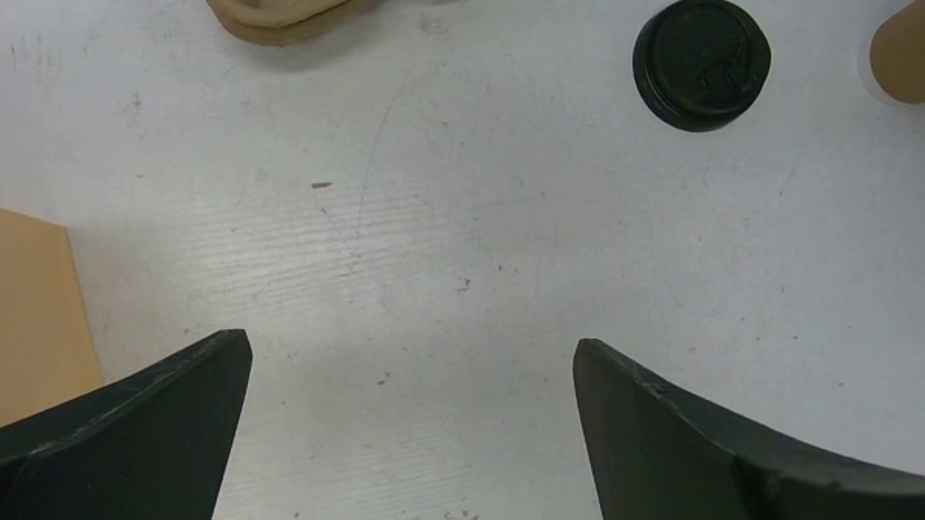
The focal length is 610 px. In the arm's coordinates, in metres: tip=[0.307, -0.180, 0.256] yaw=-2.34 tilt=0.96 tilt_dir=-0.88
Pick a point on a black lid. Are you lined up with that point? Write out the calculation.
Black lid: pixel (701, 54)
Going straight down, the gripper lands at: (371, 330)
Gap right in the picture ≈ 0.217 m
Gap up in the picture ≈ 0.185 m
Picture right, in the arm's axes = (cos(yaw), sin(yaw)) = (cos(-2.34), sin(-2.34)) = (-0.696, -0.718)
Picture up, in the arm's axes = (-sin(yaw), cos(yaw)) = (0.718, -0.696)
Move = gap right · picture right + gap up · picture up = 0.217 · (-0.696, -0.718) + 0.185 · (0.718, -0.696) = (-0.018, -0.285) m
Goal = tip + move = (0.307, -0.180) + (-0.018, -0.285) = (0.289, -0.465) m
Length of the move = √((-0.018)² + (-0.285)²) = 0.286 m
Lined up (within 0.02 m)? 0.286 ≥ 0.02, so no
